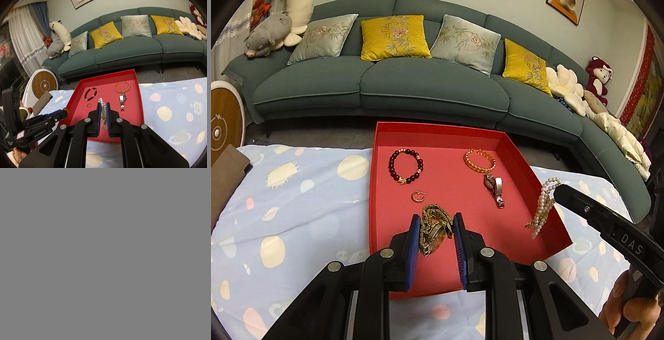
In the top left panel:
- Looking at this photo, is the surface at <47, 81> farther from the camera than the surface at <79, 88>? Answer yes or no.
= yes
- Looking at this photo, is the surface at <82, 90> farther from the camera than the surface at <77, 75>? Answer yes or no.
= no
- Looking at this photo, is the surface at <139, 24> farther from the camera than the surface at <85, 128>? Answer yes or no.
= yes
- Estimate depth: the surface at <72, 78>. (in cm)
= 151.6
